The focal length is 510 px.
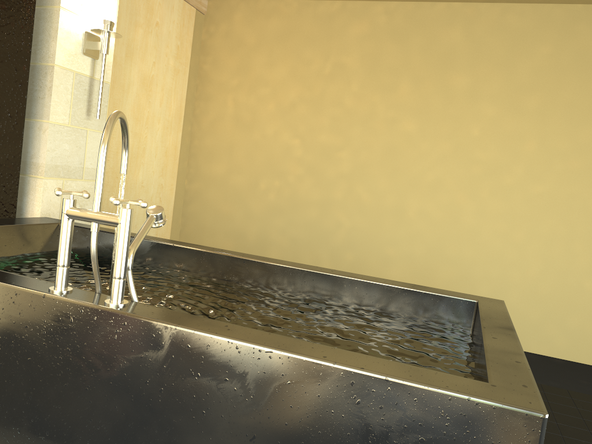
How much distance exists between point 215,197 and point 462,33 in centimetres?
254

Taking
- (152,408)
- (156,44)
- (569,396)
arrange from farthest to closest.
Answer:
(156,44)
(569,396)
(152,408)

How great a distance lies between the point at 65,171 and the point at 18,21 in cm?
83

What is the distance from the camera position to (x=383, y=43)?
14.0 ft

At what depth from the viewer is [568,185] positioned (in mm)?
3869

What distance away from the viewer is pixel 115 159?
388 centimetres

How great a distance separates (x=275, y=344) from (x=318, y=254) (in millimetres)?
3451

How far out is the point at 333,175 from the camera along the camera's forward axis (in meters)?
4.44

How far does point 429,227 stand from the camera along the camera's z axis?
419cm

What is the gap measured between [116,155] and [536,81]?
10.7ft

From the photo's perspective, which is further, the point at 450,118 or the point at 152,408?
the point at 450,118

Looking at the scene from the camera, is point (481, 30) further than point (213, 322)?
Yes

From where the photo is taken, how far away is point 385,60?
4278 millimetres

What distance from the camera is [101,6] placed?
3053 millimetres

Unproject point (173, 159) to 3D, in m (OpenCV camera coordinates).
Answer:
(-1.11, -0.49, 4.62)

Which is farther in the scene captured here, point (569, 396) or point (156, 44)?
point (156, 44)

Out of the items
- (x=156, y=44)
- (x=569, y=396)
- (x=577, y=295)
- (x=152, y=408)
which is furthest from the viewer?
(x=156, y=44)

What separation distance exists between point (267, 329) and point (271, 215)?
10.2ft

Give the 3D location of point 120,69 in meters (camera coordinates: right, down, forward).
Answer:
(-1.29, -1.07, 3.78)

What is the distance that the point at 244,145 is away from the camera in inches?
185

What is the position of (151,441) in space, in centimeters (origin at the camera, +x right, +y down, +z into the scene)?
(-32, 50, 112)

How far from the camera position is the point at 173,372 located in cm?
110

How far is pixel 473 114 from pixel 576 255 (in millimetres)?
1319
